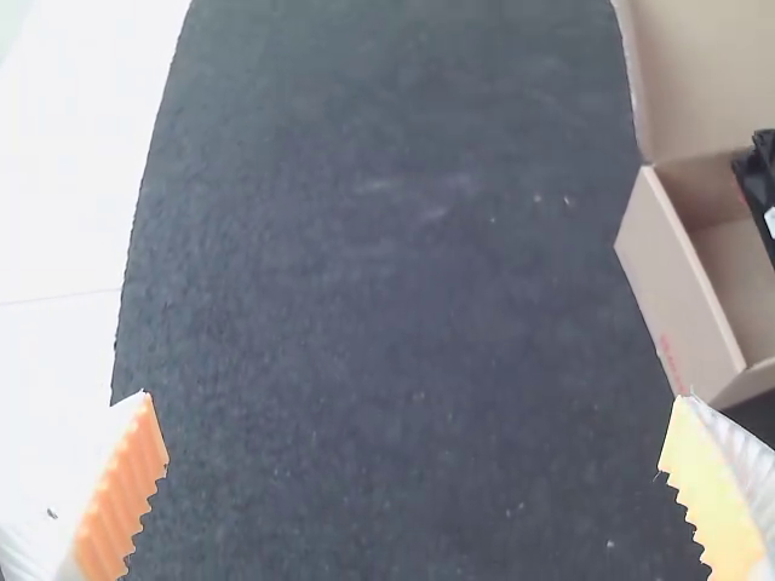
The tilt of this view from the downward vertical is 28°.
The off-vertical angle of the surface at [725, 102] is 45°.
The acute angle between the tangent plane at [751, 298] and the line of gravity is 88°.
